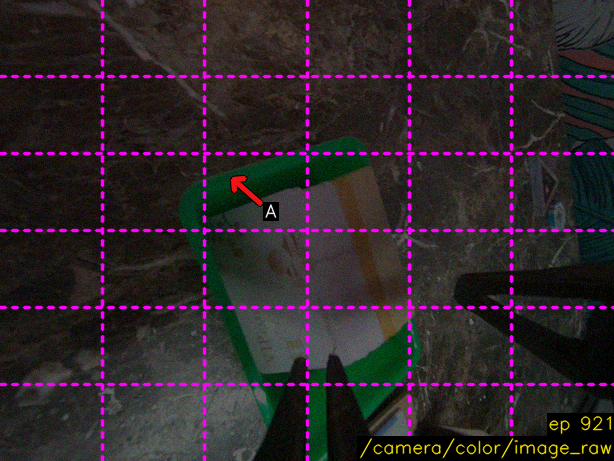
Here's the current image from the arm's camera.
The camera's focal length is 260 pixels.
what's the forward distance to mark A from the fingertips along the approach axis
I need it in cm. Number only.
3.8

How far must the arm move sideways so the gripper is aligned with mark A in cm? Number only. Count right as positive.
-3.1

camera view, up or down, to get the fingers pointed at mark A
up

